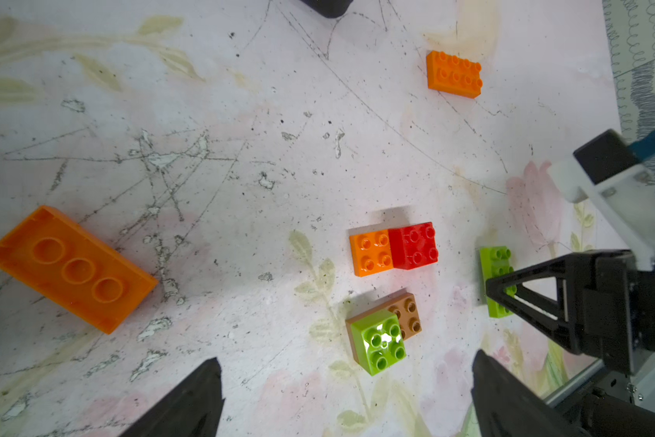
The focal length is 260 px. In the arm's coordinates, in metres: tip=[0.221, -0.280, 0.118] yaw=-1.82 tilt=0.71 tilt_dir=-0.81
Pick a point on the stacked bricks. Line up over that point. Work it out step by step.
Stacked bricks: pixel (392, 249)
Spot straight below the gripper: (288, 315)
Gap right in the picture ≈ 0.082 m
Gap up in the picture ≈ 0.046 m
Picture right, in the arm's axes = (cos(yaw), sin(yaw)) = (cos(-1.82), sin(-1.82)) = (-0.247, -0.969)
Picture up, in the arm's axes = (-sin(yaw), cos(yaw)) = (0.969, -0.247)
Move = gap right × picture right + gap up × picture up = 0.082 × (-0.247, -0.969) + 0.046 × (0.969, -0.247) = (0.024, -0.091) m
Target = tip + move = (0.221, -0.280) + (0.024, -0.091) = (0.245, -0.371) m
Distance to move = √(0.024² + (-0.091)²) = 0.094 m
Already lined up (within 0.02 m)? 0.094 ≥ 0.02, so no
